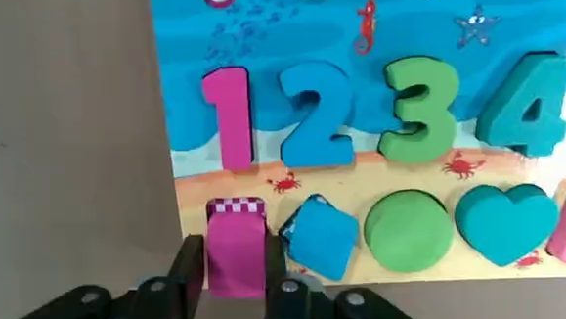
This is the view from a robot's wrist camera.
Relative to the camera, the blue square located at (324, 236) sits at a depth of 6.1 inches.
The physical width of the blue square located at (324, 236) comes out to 1.1 inches.
